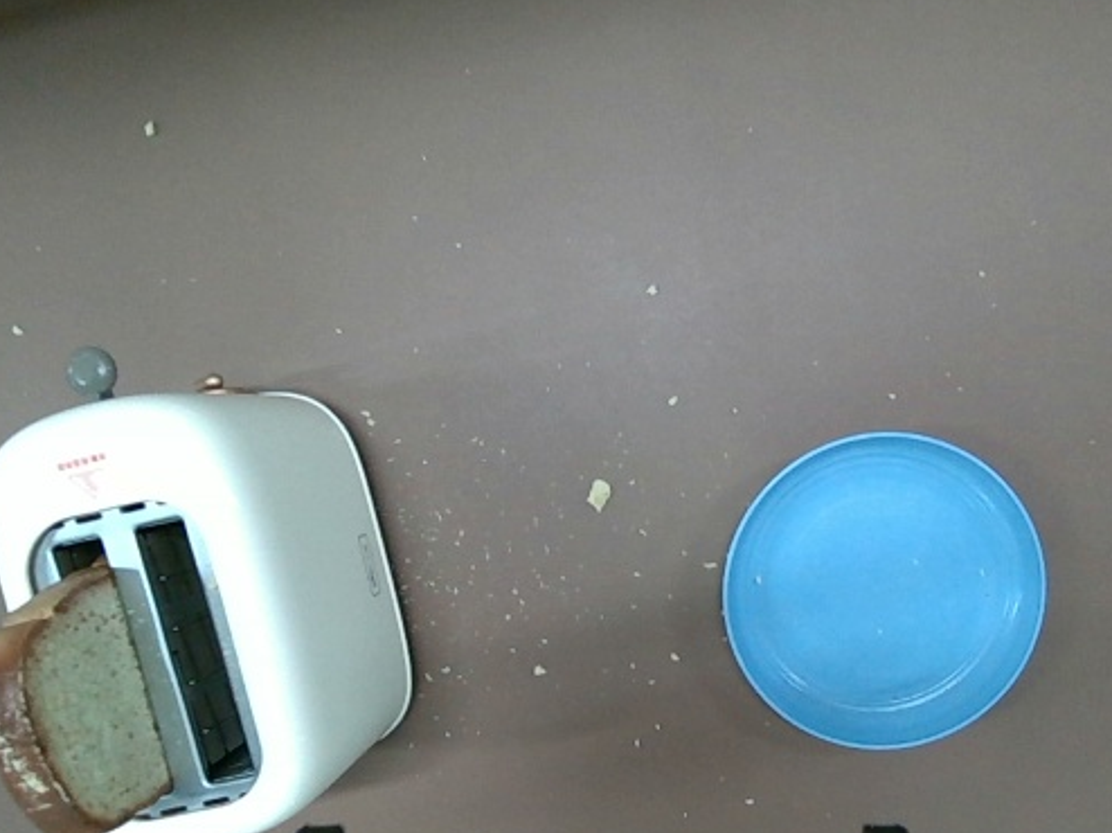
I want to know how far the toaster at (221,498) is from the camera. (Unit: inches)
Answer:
15.9 in.
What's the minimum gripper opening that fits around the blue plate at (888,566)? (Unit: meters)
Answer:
About 0.198 m, judging by the image.
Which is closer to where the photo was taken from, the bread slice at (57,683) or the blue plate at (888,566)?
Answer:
Closer: the bread slice
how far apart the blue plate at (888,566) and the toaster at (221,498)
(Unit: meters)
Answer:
Roughly 0.380 m in a straight line.
